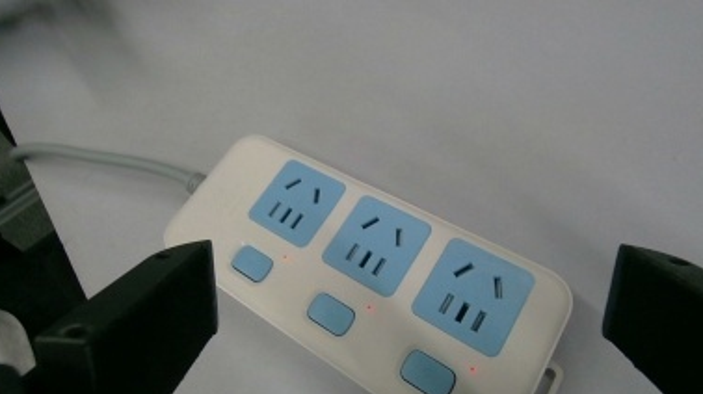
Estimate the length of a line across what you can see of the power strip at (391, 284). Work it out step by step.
Real span ≈ 16.3 cm
Edges: (218, 165), (537, 385)
Span in pixels = √((537 − 218)² + (385 − 165)²) = 388 px
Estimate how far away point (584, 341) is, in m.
0.16
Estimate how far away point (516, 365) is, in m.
0.13
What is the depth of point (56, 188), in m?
0.25
